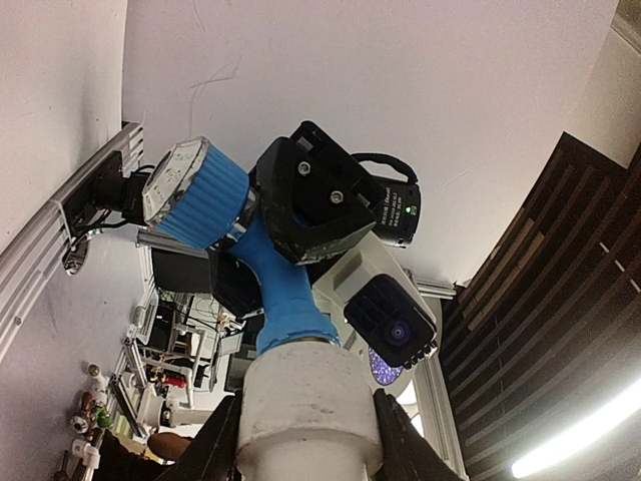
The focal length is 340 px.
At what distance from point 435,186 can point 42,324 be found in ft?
2.67

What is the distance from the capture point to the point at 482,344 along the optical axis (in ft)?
7.39

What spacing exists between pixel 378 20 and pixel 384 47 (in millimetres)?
53

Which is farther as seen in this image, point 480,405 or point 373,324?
point 480,405

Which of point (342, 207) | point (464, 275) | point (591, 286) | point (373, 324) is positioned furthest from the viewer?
point (591, 286)

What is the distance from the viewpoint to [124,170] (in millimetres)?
632

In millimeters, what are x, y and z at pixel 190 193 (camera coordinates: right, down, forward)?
(-38, -13, 101)

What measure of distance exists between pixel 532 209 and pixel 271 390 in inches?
95.62

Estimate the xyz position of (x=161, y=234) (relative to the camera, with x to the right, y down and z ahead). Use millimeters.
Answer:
(-385, 1, 818)

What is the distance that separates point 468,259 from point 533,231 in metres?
1.48

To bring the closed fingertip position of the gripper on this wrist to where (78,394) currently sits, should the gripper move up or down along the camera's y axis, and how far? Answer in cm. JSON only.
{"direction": "down", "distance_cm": 26.9}

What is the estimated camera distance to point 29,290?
0.36m

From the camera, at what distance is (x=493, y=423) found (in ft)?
6.18

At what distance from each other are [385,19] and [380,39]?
4.0 cm

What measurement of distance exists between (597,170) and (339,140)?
174.4cm

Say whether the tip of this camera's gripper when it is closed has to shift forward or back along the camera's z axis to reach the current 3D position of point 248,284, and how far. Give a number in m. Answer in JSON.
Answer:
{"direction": "forward", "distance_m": 0.029}

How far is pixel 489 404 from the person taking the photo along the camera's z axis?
1.98 metres

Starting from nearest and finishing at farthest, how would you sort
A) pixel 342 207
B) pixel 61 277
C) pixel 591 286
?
pixel 342 207
pixel 61 277
pixel 591 286

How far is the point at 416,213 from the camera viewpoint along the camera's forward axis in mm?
258

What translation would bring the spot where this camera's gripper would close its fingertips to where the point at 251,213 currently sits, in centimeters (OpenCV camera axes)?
(-2.2, -5.9, 2.8)

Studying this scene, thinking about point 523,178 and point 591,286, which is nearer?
point 523,178

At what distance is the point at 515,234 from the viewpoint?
2.12m

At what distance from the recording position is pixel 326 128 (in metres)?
0.66

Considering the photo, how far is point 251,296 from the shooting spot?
11.9 cm

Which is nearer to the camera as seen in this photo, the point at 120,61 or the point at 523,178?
the point at 120,61

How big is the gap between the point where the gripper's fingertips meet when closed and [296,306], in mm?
34

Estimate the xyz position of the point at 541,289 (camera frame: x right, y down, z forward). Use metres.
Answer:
(1.431, 0.341, 1.786)
